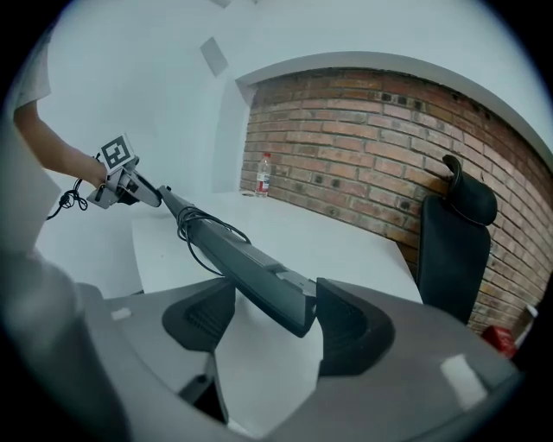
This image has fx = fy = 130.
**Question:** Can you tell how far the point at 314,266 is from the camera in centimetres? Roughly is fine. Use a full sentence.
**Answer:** In this image, the depth of the point at 314,266 is roughly 23 centimeters.

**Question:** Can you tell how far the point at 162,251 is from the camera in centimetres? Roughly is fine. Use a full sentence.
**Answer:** In this image, the depth of the point at 162,251 is roughly 19 centimeters.

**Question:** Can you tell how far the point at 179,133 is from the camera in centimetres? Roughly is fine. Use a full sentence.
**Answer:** In this image, the depth of the point at 179,133 is roughly 54 centimeters.

